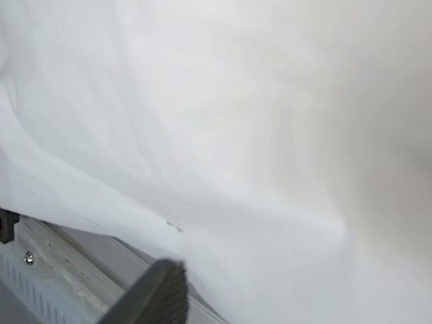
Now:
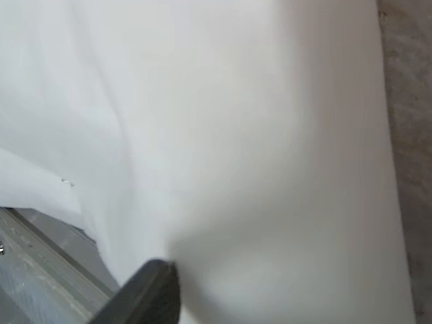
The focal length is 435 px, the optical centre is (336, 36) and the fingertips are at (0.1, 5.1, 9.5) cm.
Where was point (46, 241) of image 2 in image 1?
[86, 256]
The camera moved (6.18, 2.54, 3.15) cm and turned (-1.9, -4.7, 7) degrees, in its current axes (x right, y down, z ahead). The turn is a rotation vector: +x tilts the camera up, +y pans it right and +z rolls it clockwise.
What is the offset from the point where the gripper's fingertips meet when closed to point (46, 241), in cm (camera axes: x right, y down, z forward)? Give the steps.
Match in image 1: (86, 256)
Lens distortion: small
Corrected for the turn = (86, 256) rotated by (1.9, 4.7, -7) degrees = (161, 255)
Shift in x = 161 − 46 = 115 px
Pixels from centre = 161 − 336 = -175 px
Depth = (focal length × move right − pixels from centre × move ahead) / shift = (435 × 6.18 − (-175) × 3.15) / 115 = (2688.3 − (-551.25)) / 115 = 3239.55 / 115 = 28.2 cm
Right of the camera ≈ -18.8 cm
Down from the camera ≈ 12.4 cm
Offset = (right, down, depth) − fingertips = (-18.8, 12.4, 28.2) − (0.1, 5.1, 9.5) = (-18.9, 7.3, 18.7) cm
Would closing now pinch that exact spot? no
